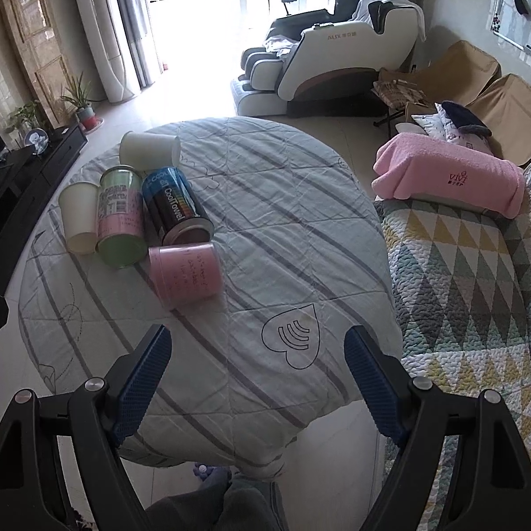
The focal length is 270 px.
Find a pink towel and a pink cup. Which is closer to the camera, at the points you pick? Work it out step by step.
Pink towel: at (415, 164), depth ≈ 68.3 cm
Pink cup: at (186, 273), depth ≈ 26.0 cm
Compare the depths: 26.0 < 68.3
Answer: pink cup
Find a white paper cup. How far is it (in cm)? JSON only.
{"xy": [78, 199], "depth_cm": 31.4}
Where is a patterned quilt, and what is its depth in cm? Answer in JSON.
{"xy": [481, 314], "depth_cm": 60.5}
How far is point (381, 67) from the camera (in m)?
1.371
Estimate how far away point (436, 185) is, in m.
0.725
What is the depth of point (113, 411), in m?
0.064
